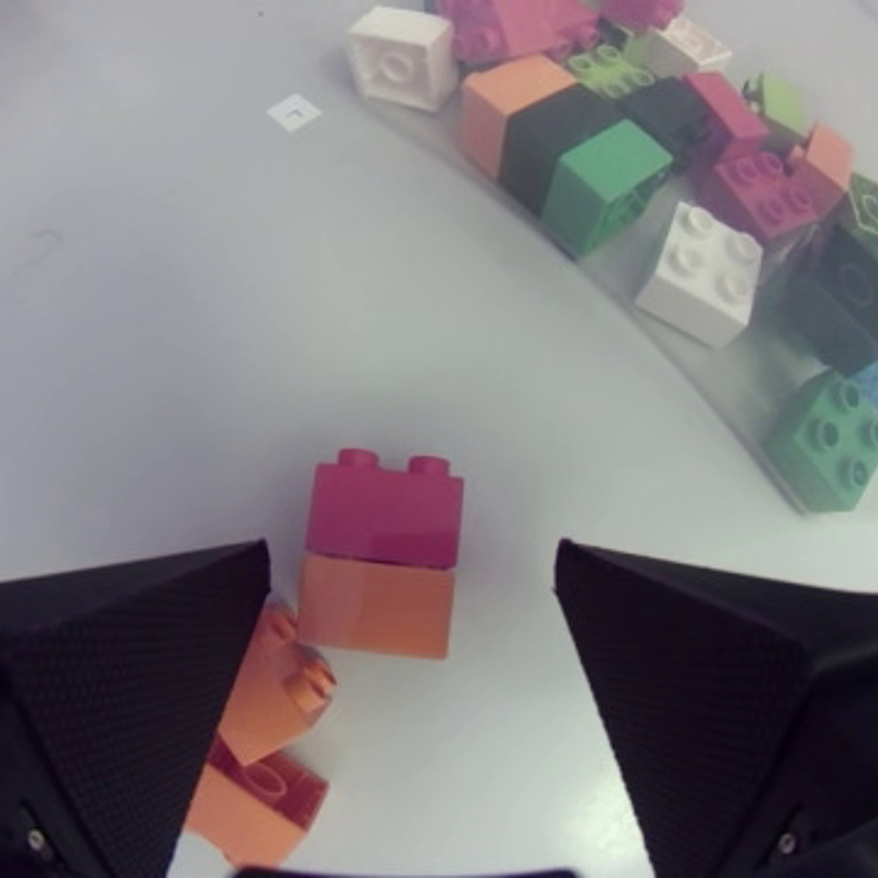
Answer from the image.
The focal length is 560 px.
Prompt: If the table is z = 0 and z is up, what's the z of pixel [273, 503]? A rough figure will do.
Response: 0 inches

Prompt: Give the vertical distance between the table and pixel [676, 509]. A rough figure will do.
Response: 0 inches

